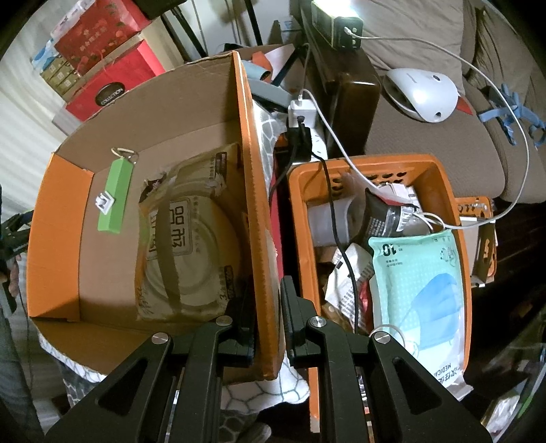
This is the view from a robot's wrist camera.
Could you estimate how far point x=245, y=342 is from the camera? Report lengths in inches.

2.6 inches

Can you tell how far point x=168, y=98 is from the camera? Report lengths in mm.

151 millimetres

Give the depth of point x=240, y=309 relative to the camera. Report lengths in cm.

8.2 centimetres

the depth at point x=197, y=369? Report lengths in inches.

1.9 inches

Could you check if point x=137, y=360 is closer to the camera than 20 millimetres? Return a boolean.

False

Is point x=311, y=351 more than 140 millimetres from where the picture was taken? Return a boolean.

False

